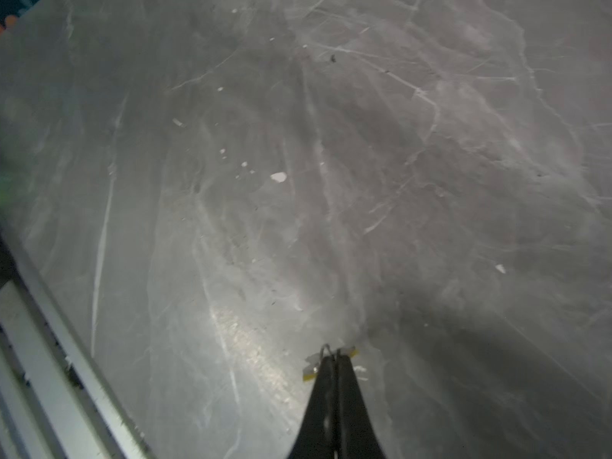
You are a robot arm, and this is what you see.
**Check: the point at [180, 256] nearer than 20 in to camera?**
yes

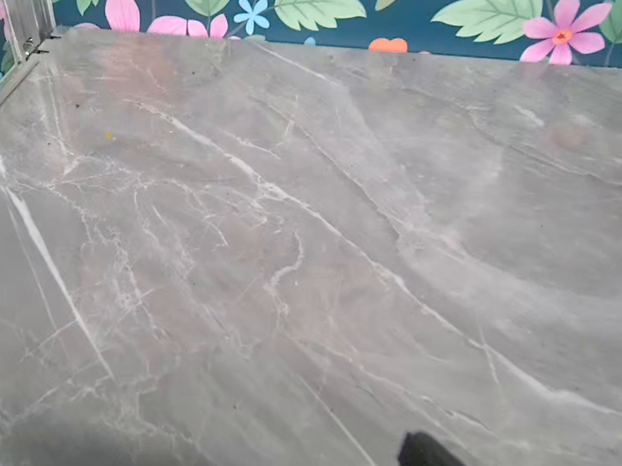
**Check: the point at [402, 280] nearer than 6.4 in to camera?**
no

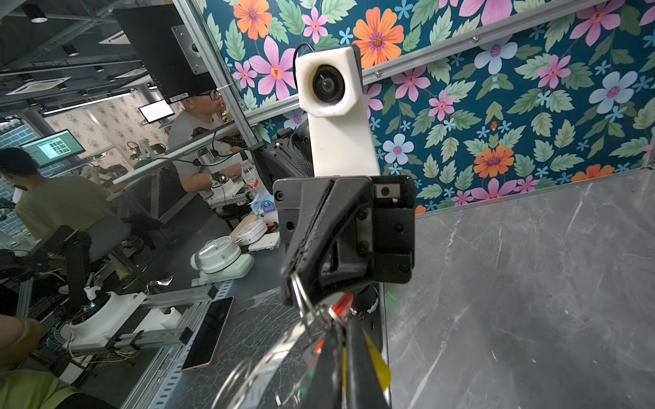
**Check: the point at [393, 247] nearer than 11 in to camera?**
yes

